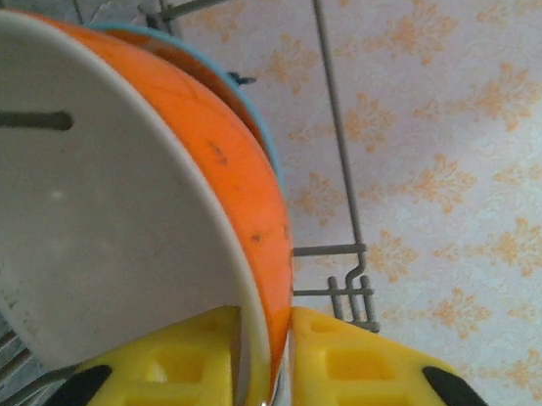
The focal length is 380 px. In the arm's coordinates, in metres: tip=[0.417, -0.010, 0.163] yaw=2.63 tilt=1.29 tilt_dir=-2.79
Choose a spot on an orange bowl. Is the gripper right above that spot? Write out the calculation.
Orange bowl: pixel (252, 185)
Where the gripper would land: (11, 324)
Error right in the image ≈ -0.026 m (measured parallel to the ground, though from here the point appears right of the landing spot)
Error up in the image ≈ 0.026 m
Image right, in the arm's axes = (cos(yaw), sin(yaw)) = (cos(2.63), sin(2.63)) = (-0.872, 0.490)
Image up, in the arm's axes = (-sin(yaw), cos(yaw)) = (-0.490, -0.872)
Move = error right × image right + error up × image up = -0.026 × (-0.872, 0.490) + 0.026 × (-0.490, -0.872) = (0.010, -0.035) m
Target = tip + move = (0.417, -0.010) + (0.010, -0.035) = (0.427, -0.045) m
Distance to move = √(0.010² + (-0.035)²) = 0.036 m
Lined up (within 0.02 m)? 0.036 ≥ 0.02, so no
